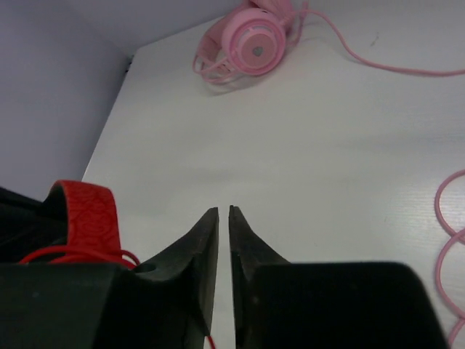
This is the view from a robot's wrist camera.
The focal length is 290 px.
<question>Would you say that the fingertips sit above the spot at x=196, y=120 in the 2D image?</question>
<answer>no</answer>
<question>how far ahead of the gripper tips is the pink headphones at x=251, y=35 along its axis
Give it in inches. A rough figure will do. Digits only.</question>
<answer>14</answer>
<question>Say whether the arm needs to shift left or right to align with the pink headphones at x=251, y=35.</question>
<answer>right</answer>
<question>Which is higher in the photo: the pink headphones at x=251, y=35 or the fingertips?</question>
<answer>the pink headphones at x=251, y=35</answer>
